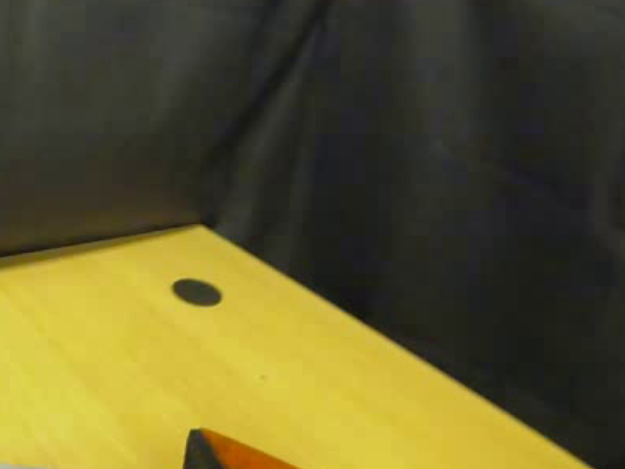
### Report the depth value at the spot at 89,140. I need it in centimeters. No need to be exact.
44 centimeters

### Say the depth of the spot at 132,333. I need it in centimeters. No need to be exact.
40 centimeters

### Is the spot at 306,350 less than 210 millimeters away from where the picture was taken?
no

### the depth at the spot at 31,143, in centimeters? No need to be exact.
38 centimeters

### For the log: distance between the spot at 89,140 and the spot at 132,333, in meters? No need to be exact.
0.21 meters

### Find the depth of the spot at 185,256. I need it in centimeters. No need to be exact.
56 centimeters

